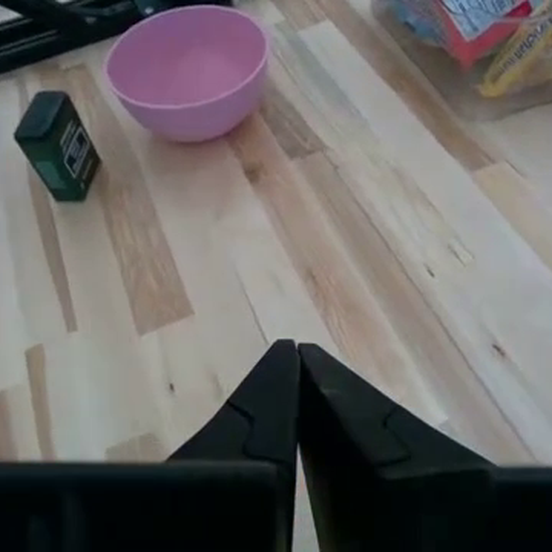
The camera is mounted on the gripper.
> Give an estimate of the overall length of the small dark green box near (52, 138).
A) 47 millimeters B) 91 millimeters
B)
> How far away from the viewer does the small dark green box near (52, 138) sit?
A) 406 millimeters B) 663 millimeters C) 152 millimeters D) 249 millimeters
A)
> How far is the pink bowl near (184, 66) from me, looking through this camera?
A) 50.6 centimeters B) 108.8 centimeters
A)
